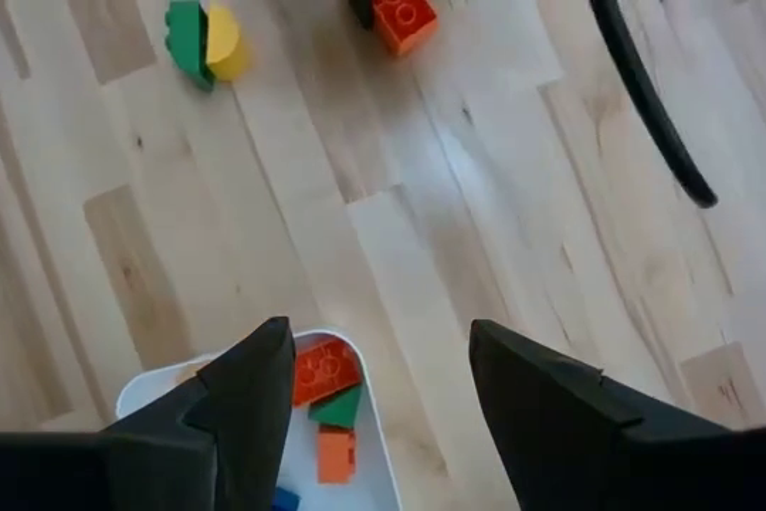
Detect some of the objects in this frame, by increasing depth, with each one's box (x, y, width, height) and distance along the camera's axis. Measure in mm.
1. orange toy block: [318, 424, 38, 60], 294 mm
2. green triangular block: [309, 385, 53, 44], 297 mm
3. orange toy block: [292, 336, 70, 71], 297 mm
4. green triangular block: [165, 1, 49, 90], 298 mm
5. yellow toy block: [206, 4, 44, 77], 300 mm
6. white plastic container: [116, 329, 285, 182], 325 mm

